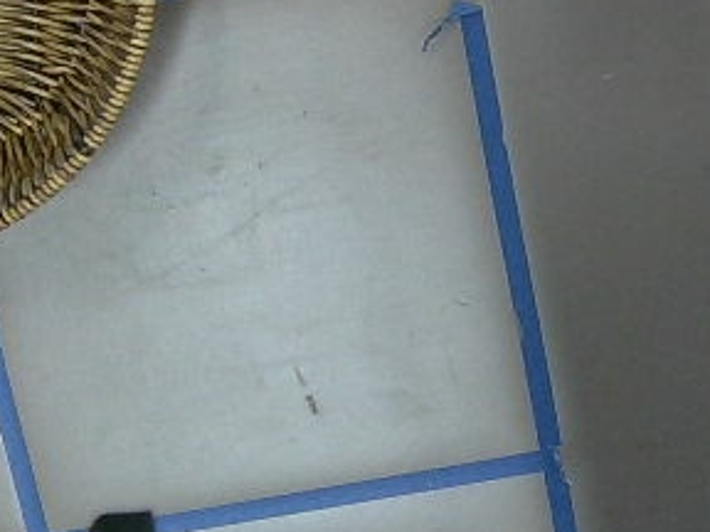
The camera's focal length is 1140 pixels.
Range to the surface at (553,203), in inches?
19.2 in

What distance is the surface at (437,161) from the camera at, in inches?
19.2 in

What's the 3D distance the surface at (265,439) to the surface at (11,464), in inches?
4.6 in

What's the 3D distance the surface at (553,203) to the surface at (511,525), in inches?
5.9 in

